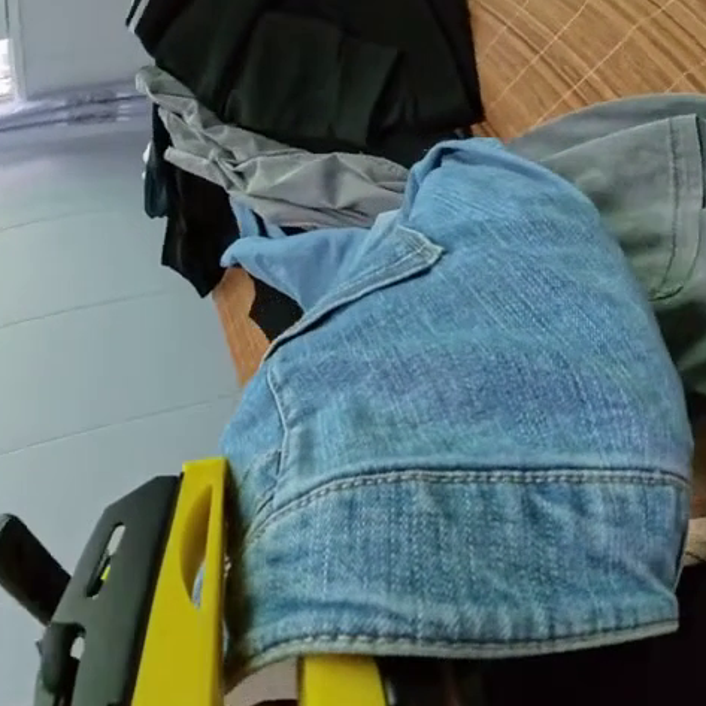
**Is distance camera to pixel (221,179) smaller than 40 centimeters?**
no

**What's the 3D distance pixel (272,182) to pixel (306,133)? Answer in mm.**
88 millimeters

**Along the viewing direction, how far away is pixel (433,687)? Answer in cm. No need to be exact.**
5 centimeters

